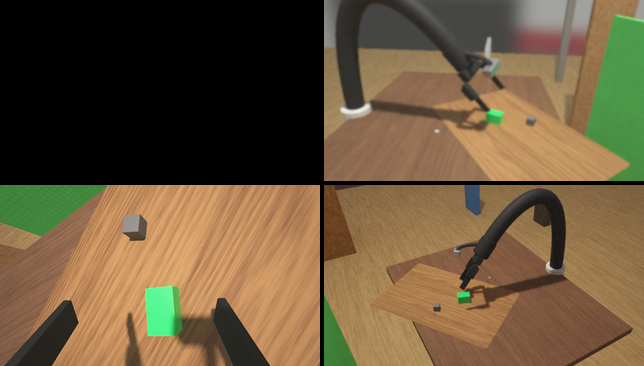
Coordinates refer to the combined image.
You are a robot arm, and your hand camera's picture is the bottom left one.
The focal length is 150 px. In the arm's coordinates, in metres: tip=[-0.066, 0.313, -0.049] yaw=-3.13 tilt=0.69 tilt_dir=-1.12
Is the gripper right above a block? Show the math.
Block: at (163, 311)
Spot straight below the gripper: (165, 305)
Offset right in the picture ≈ -0.002 m
Offset up in the picture ≈ -0.006 m
Picture right, in the arm's axes = (cos(yaw), sin(yaw)) = (cos(-3.13), sin(-3.13)) = (-1.000, -0.012)
Picture up, in the arm's axes = (-sin(yaw), cos(yaw)) = (0.012, -1.000)
Move = offset right · picture right + offset up · picture up = -0.002 · (-1.000, -0.012) + (-0.006) · (0.012, -1.000) = (0.002, 0.006) m
Target = tip + move = (-0.066, 0.313) + (0.002, 0.006) = (-0.064, 0.319) m
Distance to move = √(0.002² + 0.006²) = 0.006 m
Lined up (within 0.02 m)? 0.006 < 0.02, so yes
